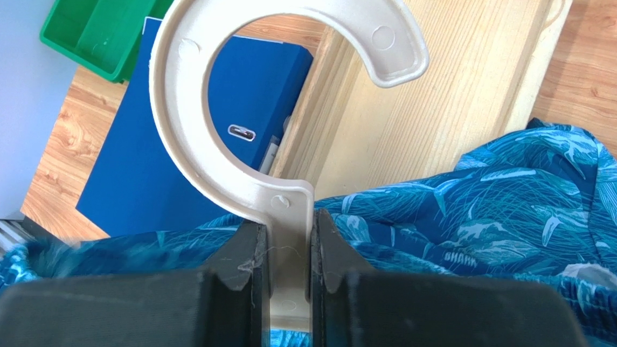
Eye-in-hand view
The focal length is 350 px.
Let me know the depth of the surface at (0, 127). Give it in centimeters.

61.1

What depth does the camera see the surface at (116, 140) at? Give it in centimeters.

50.6

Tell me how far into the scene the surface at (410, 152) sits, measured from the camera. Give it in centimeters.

40.9

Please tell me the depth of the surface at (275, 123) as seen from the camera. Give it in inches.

16.0

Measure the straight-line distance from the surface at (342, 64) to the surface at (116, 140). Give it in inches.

13.7

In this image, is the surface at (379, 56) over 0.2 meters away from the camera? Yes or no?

No.

